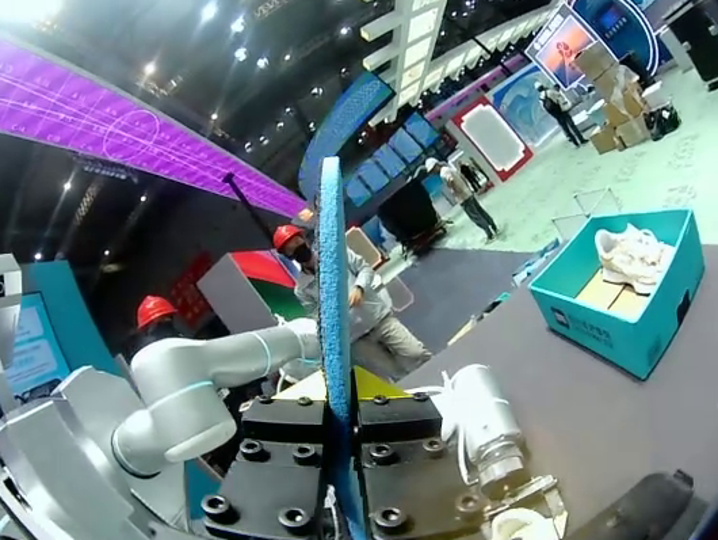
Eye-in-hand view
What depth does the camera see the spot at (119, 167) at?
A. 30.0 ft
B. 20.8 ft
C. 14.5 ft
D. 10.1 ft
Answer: C
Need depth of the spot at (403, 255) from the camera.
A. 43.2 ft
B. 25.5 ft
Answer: B
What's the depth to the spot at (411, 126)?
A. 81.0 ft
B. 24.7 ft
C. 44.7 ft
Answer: B
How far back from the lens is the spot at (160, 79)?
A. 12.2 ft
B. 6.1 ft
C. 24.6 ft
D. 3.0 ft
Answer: A
